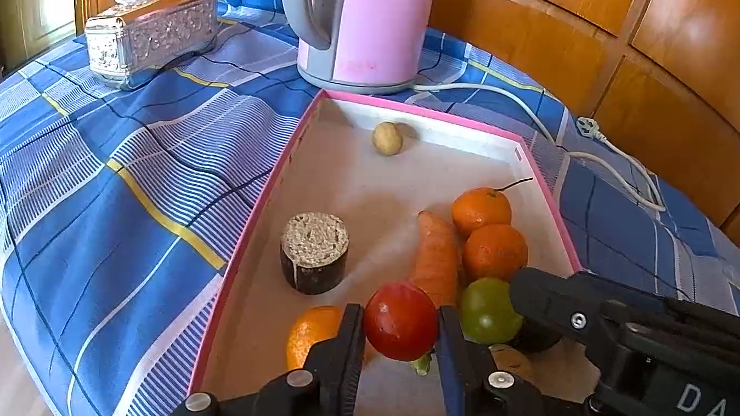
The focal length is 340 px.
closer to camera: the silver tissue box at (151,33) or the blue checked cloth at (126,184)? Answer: blue checked cloth
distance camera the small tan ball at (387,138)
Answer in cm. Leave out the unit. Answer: 25
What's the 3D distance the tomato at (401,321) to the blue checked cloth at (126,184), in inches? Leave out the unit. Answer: 8
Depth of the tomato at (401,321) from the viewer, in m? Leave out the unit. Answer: 0.10
